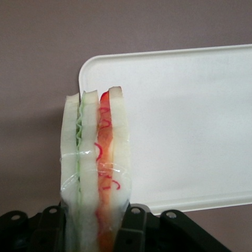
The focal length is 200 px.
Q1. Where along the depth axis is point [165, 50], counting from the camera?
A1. 0.316 m.

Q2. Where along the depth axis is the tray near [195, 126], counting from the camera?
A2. 0.343 m.

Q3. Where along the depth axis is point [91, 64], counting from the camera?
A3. 0.302 m.

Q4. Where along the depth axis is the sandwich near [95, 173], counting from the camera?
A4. 0.125 m.

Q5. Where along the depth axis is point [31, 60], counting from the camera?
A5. 0.294 m.

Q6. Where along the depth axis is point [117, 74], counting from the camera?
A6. 0.312 m.

